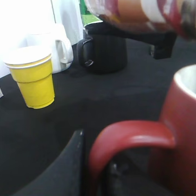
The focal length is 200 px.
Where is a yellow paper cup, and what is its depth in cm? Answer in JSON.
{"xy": [34, 77], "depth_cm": 28.9}
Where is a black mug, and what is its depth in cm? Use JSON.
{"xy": [106, 53], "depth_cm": 38.2}
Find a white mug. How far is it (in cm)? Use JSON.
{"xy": [54, 45], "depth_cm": 40.8}
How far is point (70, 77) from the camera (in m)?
0.405
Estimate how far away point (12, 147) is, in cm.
24.9
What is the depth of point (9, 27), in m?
0.439
